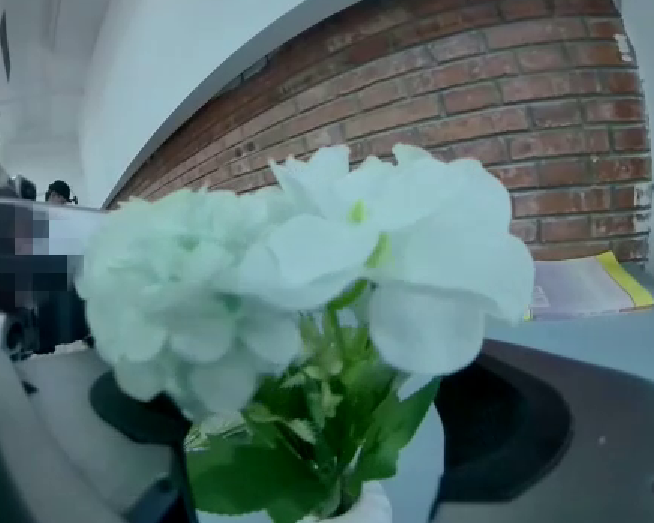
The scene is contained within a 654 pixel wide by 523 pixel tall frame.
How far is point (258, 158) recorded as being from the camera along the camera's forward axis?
26.54 inches

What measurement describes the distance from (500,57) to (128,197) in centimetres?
256.7

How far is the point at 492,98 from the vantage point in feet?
1.058

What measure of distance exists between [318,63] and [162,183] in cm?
117.6

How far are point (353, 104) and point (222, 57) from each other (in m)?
0.390

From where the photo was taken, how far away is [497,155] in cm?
36.9

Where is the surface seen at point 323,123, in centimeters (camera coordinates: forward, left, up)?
(52.4, 0.8, 36.0)

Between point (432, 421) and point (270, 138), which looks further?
point (270, 138)

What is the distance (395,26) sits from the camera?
1.087 ft

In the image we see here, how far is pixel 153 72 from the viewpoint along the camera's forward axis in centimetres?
60.6

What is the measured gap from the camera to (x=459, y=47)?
30.0 cm

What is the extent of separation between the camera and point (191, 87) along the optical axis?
20.77 inches

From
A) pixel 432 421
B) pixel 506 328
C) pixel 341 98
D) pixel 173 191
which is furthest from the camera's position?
pixel 173 191

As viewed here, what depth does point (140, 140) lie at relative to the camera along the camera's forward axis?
33.12 inches

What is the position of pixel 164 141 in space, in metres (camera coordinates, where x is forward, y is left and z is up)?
(0.873, 0.819, 0.576)

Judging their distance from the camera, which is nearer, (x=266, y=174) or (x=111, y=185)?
(x=266, y=174)

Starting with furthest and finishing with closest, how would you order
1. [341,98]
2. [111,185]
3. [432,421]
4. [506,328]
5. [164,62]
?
[111,185] → [164,62] → [341,98] → [506,328] → [432,421]

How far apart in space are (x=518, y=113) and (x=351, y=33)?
16.52 inches

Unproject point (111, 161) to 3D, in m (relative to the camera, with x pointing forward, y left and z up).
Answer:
(1.264, 1.738, 0.743)

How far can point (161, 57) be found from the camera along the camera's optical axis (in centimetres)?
54.8

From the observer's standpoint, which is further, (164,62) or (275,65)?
(164,62)

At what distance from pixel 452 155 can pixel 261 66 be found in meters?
0.612

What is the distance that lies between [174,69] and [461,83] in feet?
3.011
